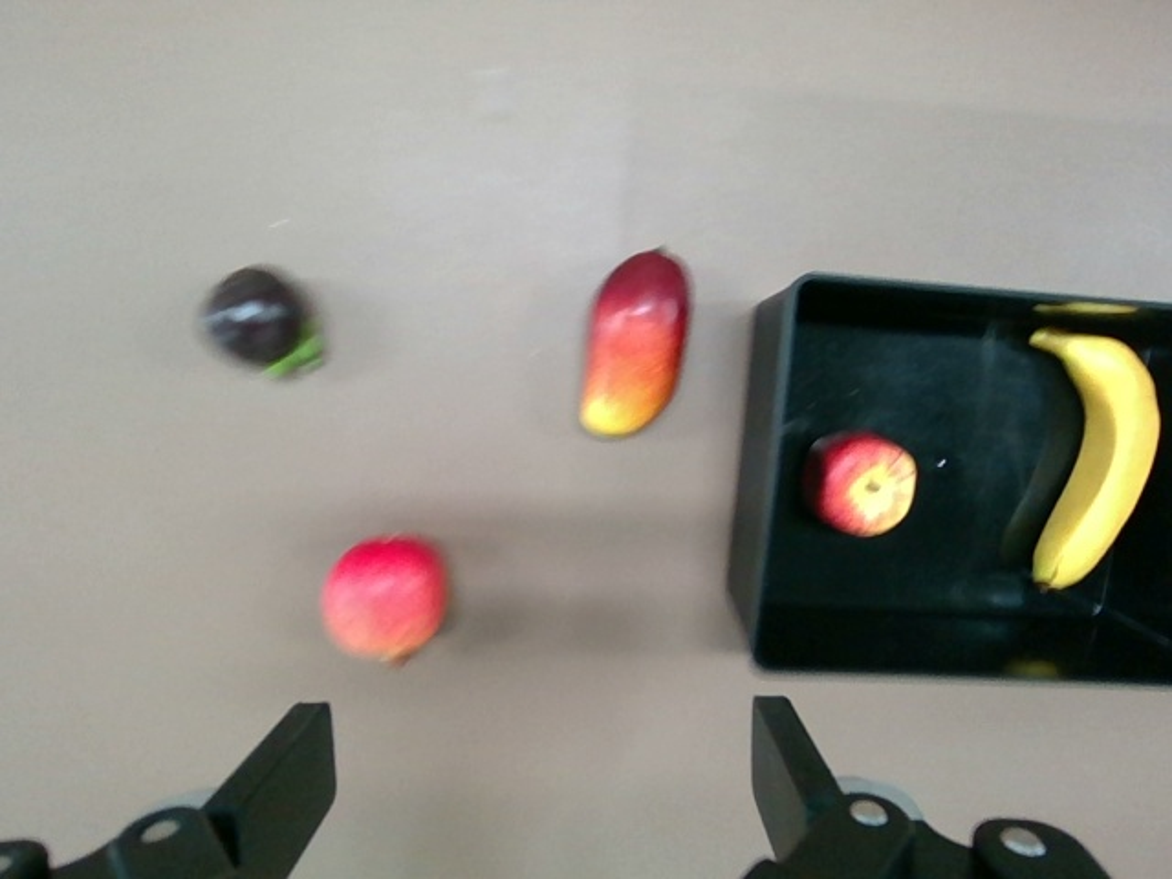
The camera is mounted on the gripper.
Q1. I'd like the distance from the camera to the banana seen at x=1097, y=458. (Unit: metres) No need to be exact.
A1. approx. 0.51 metres

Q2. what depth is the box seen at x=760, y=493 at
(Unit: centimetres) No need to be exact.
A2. approx. 44 centimetres

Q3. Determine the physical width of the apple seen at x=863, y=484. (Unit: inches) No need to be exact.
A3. approx. 3 inches

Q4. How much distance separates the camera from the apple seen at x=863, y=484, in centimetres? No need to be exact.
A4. approx. 46 centimetres

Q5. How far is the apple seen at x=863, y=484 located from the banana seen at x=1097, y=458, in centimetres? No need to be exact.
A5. approx. 20 centimetres

